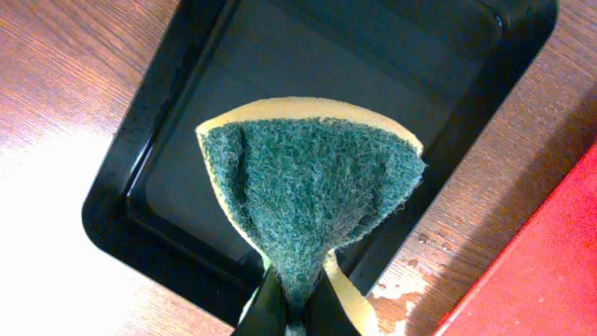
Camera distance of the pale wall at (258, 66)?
There isn't a pale wall in this view.
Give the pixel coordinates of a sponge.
(312, 195)
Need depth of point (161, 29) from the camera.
21.7 cm.
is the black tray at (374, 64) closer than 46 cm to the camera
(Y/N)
Y.
